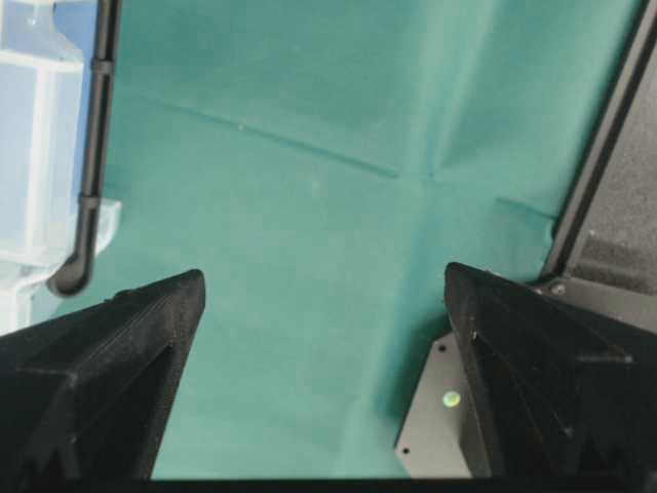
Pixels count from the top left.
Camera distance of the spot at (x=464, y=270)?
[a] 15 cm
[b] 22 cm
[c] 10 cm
a
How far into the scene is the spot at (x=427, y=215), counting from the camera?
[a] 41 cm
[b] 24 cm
a
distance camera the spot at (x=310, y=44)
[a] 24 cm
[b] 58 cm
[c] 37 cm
c
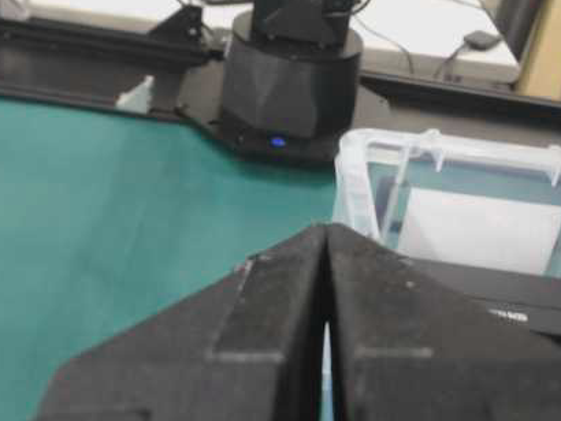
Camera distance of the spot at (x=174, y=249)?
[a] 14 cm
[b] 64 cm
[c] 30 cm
b
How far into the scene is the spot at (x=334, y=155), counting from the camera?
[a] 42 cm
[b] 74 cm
b
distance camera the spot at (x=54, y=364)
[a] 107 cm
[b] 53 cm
b
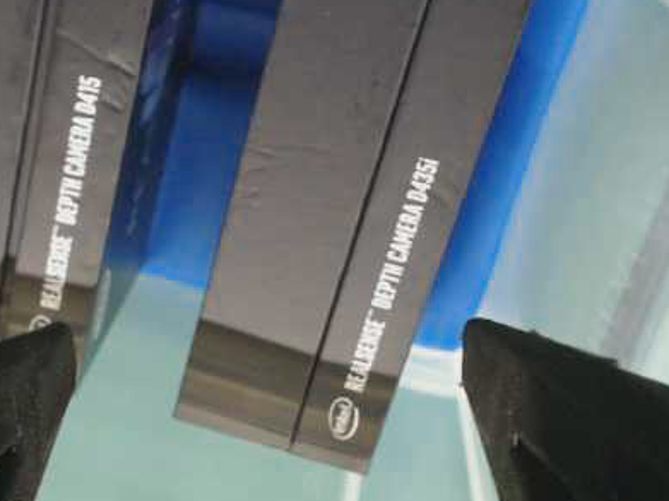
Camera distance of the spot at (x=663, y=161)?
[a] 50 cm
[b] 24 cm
b
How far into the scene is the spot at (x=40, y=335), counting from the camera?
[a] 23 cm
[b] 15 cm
b
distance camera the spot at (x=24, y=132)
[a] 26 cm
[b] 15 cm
a
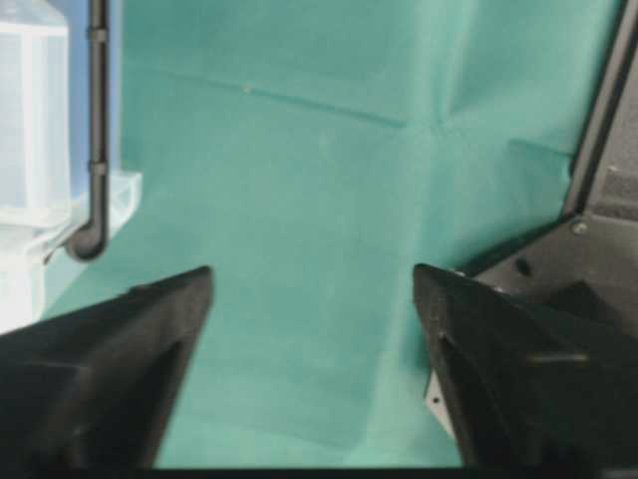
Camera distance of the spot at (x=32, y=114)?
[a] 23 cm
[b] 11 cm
a
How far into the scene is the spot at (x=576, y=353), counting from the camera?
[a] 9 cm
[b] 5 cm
a
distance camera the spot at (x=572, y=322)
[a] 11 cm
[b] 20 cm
a
